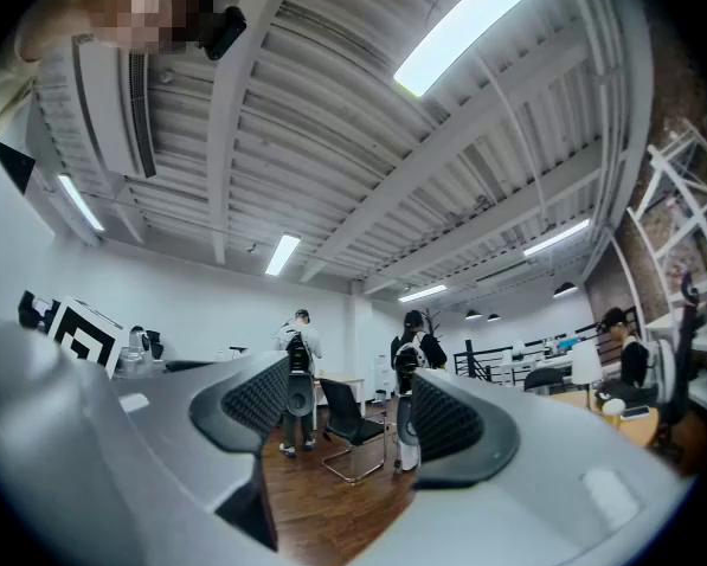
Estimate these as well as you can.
Work out how far the black chair at (352, 420) is from the camera's viewpoint. Roughly is fine. Answer "null" if you can't see it.
Answer:
Approx. 1.3 m
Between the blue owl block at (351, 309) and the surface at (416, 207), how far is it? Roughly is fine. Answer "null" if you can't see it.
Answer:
null
